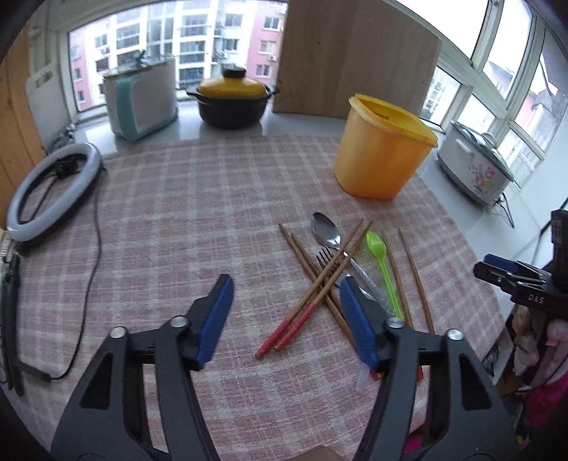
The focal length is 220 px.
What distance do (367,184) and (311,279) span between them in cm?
17.9

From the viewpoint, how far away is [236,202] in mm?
292

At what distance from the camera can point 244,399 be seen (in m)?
0.149

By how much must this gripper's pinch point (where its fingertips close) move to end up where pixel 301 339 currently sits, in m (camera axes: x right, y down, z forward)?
(0.018, 0.081, 0.066)

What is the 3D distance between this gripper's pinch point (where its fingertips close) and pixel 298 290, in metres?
0.108

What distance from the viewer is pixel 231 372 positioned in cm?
16.4

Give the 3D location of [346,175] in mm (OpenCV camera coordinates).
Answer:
(98, -76, 331)

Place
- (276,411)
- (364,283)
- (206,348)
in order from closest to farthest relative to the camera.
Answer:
(206,348)
(276,411)
(364,283)

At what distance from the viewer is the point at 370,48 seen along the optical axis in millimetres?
418

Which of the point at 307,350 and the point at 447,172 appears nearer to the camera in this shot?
the point at 307,350

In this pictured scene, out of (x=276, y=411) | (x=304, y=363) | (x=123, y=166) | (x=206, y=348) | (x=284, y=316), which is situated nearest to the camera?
(x=206, y=348)

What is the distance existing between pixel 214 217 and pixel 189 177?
0.299 ft

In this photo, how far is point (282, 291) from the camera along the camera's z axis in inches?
8.90

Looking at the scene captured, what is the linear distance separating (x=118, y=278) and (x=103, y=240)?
6.4cm

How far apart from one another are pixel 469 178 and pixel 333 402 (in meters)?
0.609

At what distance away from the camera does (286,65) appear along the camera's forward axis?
42.3cm

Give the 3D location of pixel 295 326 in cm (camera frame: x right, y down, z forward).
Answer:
(1.1, 9.8, 19.3)

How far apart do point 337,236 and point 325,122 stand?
0.376 metres

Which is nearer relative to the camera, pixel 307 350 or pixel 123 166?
pixel 307 350

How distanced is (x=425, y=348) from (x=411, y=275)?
0.804 ft

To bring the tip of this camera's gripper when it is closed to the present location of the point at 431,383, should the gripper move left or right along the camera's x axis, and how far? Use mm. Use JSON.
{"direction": "right", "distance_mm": 57}

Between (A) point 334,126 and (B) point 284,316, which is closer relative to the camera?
(B) point 284,316

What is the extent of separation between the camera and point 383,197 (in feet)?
1.153

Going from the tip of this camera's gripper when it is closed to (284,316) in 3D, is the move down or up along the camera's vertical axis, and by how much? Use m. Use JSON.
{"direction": "down", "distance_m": 0.060}

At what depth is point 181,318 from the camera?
7.2 cm

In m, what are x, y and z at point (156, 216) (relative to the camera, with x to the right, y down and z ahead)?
(-0.167, -0.009, 0.252)

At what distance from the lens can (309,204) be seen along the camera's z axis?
31.4 cm
